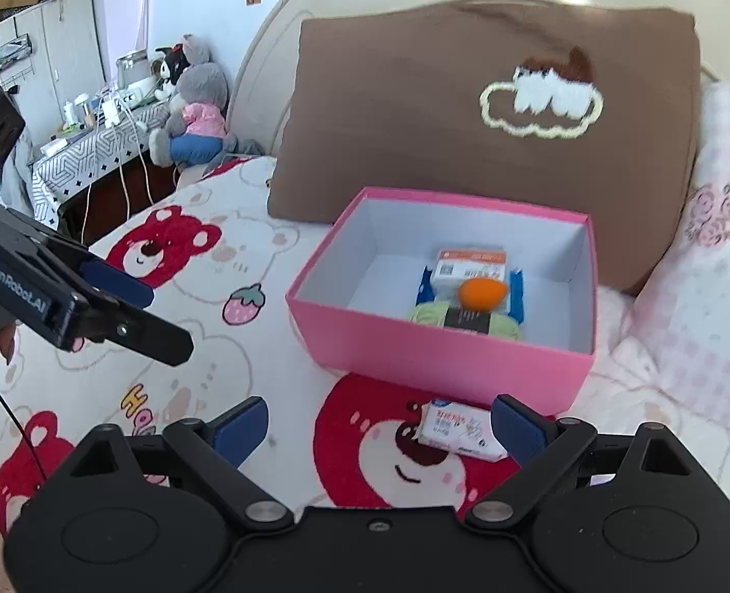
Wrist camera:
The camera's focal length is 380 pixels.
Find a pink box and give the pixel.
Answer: (435, 355)
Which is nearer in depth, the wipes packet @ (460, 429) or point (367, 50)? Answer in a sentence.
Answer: In this photo, of the wipes packet @ (460, 429) and point (367, 50), the one closer to the camera is the wipes packet @ (460, 429).
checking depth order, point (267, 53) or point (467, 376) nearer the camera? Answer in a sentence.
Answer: Between point (467, 376) and point (267, 53), the nearer to the camera turns out to be point (467, 376).
